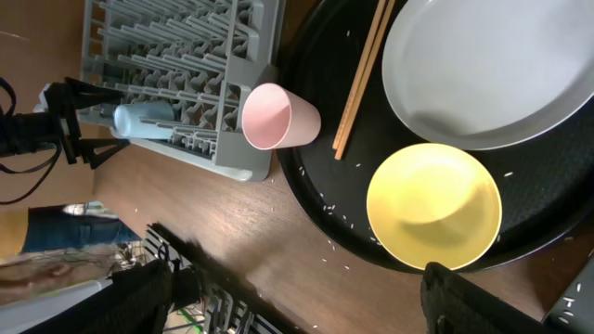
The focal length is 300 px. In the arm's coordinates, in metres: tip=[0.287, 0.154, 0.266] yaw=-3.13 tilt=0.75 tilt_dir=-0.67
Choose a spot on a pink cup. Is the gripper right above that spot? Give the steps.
Pink cup: at (279, 117)
Where the gripper would land: (446, 203)
Error right in the image ~ -0.191 m
Error up in the image ~ 0.102 m
Image right, in the arm's axes = (cos(yaw), sin(yaw)) = (cos(-3.13), sin(-3.13)) = (-1.000, -0.012)
Image up, in the arm's axes = (-sin(yaw), cos(yaw)) = (0.012, -1.000)
Move = error right * image right + error up * image up = -0.191 * (-1.000, -0.012) + 0.102 * (0.012, -1.000) = (0.192, -0.100) m
Target = tip + move = (0.287, 0.154) + (0.192, -0.100) = (0.479, 0.054) m
Distance to move = sqrt(0.192**2 + (-0.100)**2) = 0.216 m
Lined up (within 0.02 m)? 0.216 >= 0.02, so no
